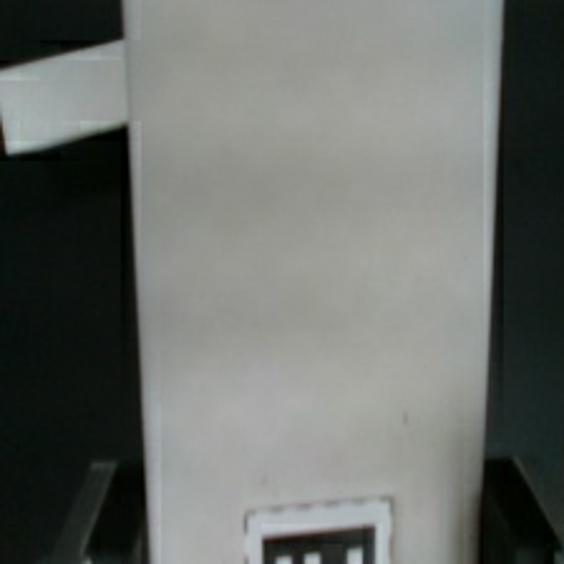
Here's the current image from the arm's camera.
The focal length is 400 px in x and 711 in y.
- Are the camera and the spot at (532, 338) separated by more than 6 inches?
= yep
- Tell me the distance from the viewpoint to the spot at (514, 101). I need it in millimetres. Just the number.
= 237
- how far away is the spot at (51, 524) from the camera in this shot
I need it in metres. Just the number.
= 0.236
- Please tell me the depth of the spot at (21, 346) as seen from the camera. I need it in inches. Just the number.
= 8.8
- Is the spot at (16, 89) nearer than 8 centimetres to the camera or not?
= nope
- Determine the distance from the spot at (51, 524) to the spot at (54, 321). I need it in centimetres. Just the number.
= 7.1
